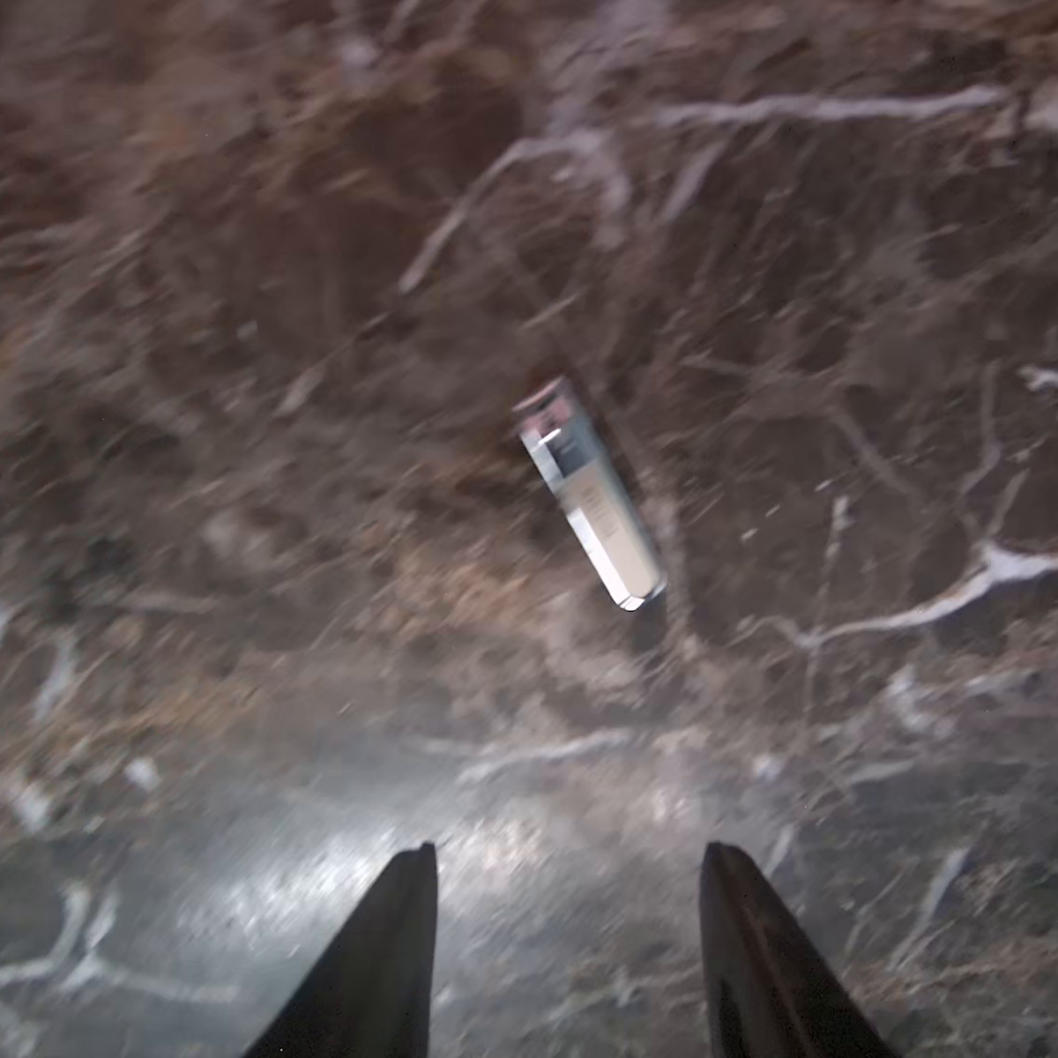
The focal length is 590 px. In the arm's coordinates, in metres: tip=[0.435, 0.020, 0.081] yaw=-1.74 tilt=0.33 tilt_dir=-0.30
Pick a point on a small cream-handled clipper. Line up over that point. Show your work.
Small cream-handled clipper: pixel (559, 435)
Where the gripper would land: (552, 711)
Gap right in the image ≈ 0.002 m
Gap up in the image ≈ 0.068 m
Image right, in the arm's axes = (cos(yaw), sin(yaw)) = (cos(-1.74), sin(-1.74)) = (-0.168, -0.986)
Image up, in the arm's axes = (-sin(yaw), cos(yaw)) = (0.986, -0.168)
Move = gap right × image right + gap up × image up = 0.002 × (-0.168, -0.986) + 0.068 × (0.986, -0.168) = (0.067, -0.013) m
Target = tip + move = (0.435, 0.020) + (0.067, -0.013) = (0.502, 0.007) m
Length of the move = √(0.067² + (-0.013)²) = 0.068 m
Lined up before moving (within 0.02 m)? 0.068 ≥ 0.02, so no
